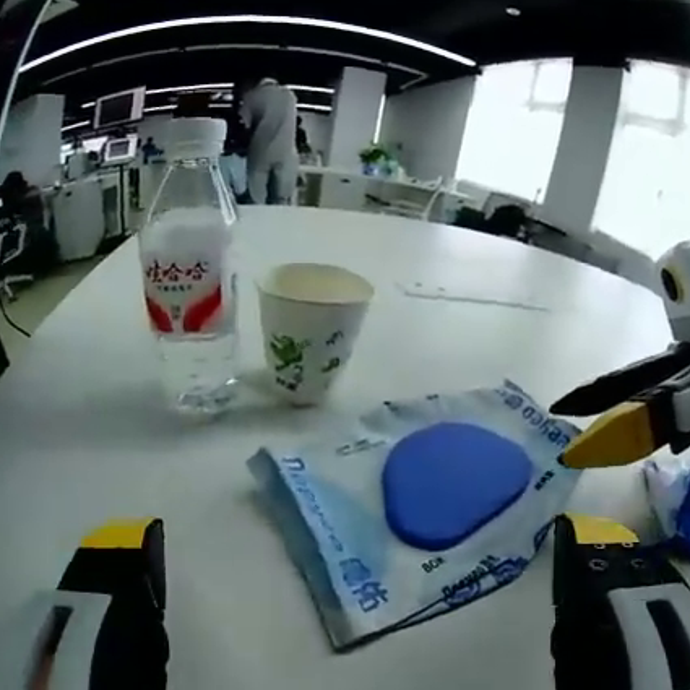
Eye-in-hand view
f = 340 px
Sweeping across the image from its left edge, which of the blue disc or the paper cup would the gripper draw level with first?
Answer: the paper cup
A tool is carried from the paper cup straight over to the blue disc. Does it head right or left in the picture?
Answer: right
